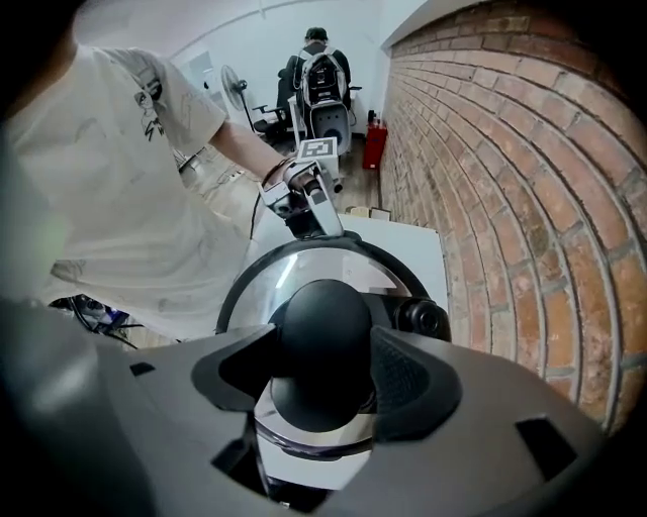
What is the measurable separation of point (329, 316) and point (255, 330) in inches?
2.01

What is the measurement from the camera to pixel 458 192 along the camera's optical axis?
1.128 ft

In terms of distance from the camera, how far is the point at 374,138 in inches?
54.96

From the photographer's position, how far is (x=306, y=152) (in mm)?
215

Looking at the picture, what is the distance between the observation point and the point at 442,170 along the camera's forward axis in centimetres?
42.4

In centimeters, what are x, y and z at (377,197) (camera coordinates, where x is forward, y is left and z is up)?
(152.3, -55.5, 60.5)

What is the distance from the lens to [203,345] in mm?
60

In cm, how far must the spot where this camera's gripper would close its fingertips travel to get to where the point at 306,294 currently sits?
2.5

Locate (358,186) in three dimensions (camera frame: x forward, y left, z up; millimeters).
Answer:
(1627, -375, 770)

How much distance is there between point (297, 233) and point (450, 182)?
499 mm

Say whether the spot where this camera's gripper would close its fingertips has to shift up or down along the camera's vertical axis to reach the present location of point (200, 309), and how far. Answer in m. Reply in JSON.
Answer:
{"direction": "down", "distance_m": 0.078}

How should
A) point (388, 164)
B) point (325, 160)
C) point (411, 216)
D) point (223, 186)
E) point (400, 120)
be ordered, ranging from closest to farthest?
point (325, 160)
point (411, 216)
point (400, 120)
point (388, 164)
point (223, 186)

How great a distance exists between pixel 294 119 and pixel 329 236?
2414 millimetres

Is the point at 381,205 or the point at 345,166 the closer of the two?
the point at 381,205

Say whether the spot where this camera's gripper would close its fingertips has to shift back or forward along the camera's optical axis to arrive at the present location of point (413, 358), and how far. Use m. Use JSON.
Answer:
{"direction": "back", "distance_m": 0.046}

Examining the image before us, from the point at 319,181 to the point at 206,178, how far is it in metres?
2.76

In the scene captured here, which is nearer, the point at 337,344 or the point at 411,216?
the point at 337,344

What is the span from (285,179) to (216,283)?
0.31 m

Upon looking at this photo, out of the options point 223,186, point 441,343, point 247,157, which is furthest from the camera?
point 223,186

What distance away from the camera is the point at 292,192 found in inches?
9.09

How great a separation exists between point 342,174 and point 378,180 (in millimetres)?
445

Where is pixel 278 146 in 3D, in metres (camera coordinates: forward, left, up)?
(2.166, 0.765, 1.772)

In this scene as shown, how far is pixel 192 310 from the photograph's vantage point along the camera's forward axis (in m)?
0.28

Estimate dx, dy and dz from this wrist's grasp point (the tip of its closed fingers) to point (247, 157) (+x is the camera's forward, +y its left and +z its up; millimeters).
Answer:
(163, 156, 258)

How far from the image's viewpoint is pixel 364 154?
1.62 meters

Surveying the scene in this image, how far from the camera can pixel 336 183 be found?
24.8 centimetres
